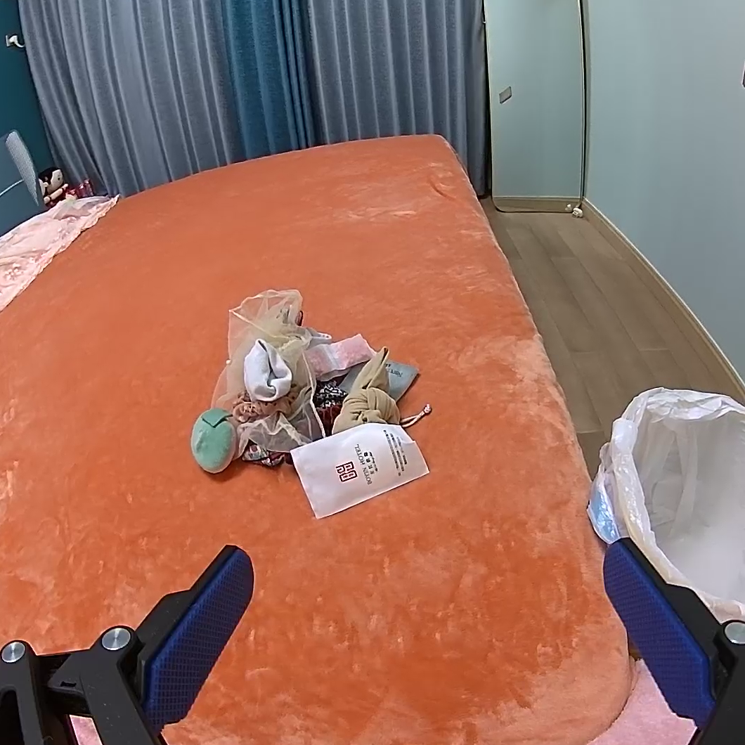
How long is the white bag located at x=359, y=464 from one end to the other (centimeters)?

approximately 10.6 centimeters

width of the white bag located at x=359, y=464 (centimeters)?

approximately 6.5 centimeters

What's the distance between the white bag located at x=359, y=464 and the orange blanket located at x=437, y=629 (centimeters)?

approximately 15.7 centimeters

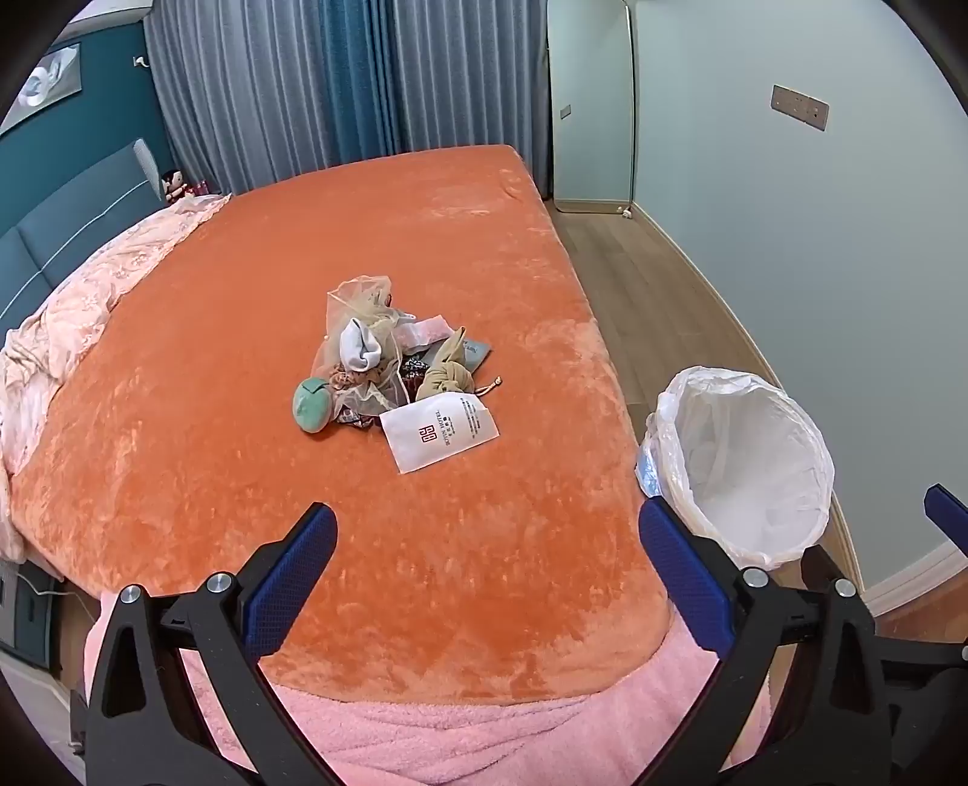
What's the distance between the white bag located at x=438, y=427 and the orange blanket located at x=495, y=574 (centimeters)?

approximately 15.7 centimeters

